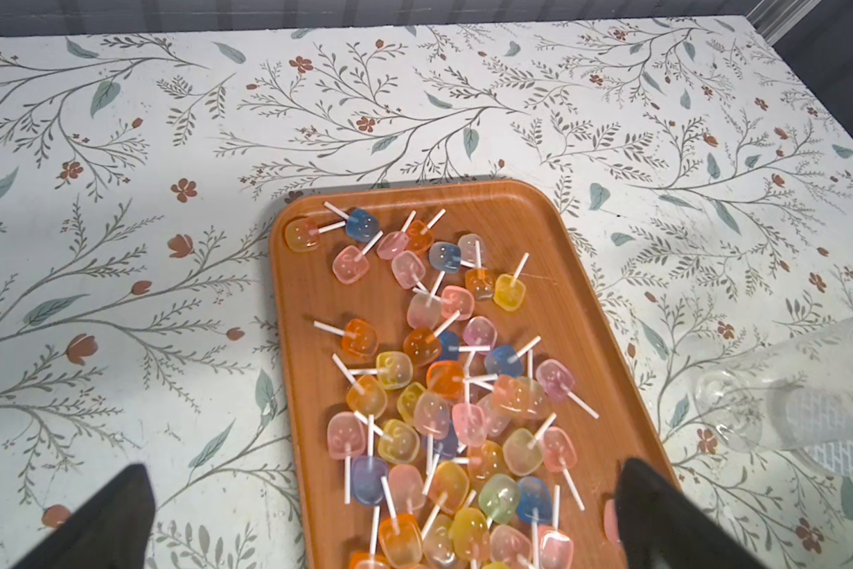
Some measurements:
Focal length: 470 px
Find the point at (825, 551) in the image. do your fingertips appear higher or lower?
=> In the image, the fingertips appear higher than the point at (825, 551).
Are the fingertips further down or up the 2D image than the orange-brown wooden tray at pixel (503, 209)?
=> In the 2D image, the fingertips appear further down.
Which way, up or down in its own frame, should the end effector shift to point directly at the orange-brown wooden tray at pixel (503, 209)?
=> It's down.
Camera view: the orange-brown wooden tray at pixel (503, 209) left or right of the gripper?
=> That's right.
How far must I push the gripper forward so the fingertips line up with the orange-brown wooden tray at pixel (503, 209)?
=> The orange-brown wooden tray at pixel (503, 209): 26.4 cm.
